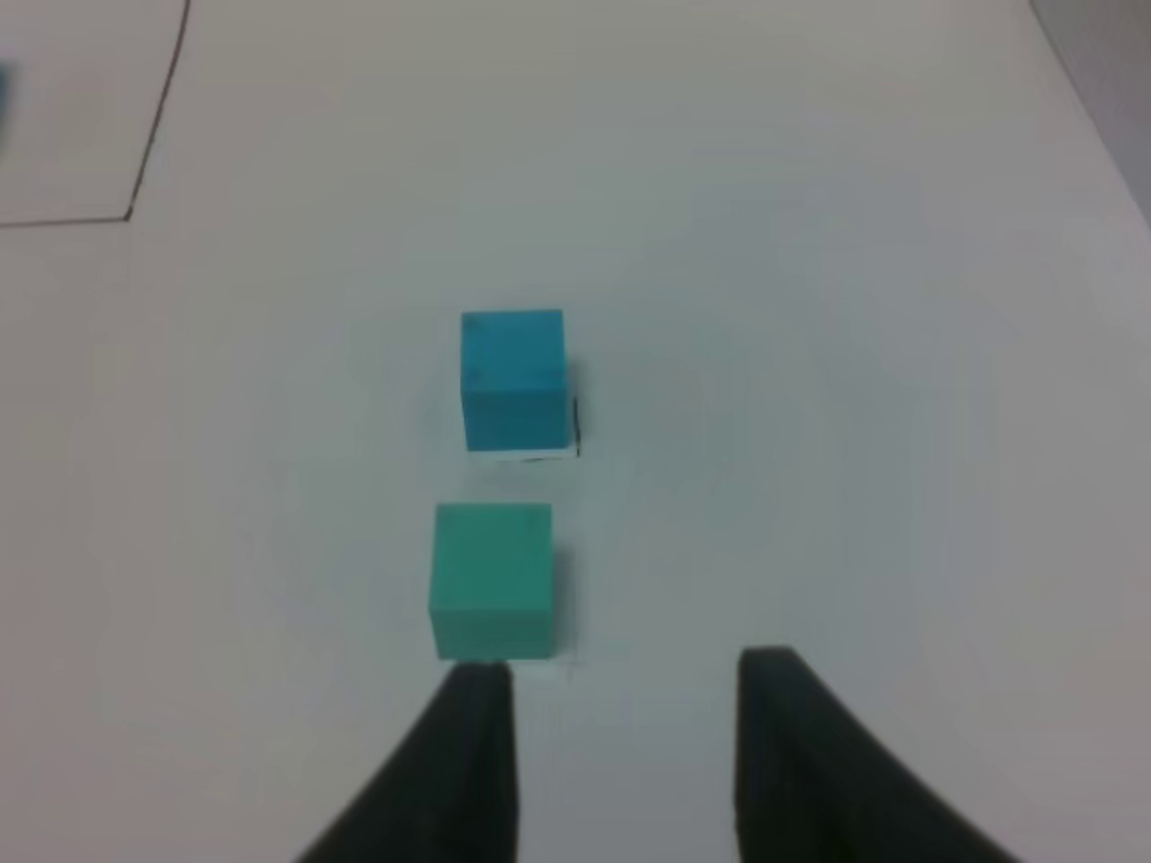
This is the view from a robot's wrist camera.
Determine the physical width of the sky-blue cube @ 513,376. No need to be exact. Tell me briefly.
4 cm, roughly.
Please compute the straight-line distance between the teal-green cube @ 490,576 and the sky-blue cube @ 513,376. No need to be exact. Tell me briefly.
They're about 8 cm apart.
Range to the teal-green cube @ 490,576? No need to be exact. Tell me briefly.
Estimated at 36 cm.
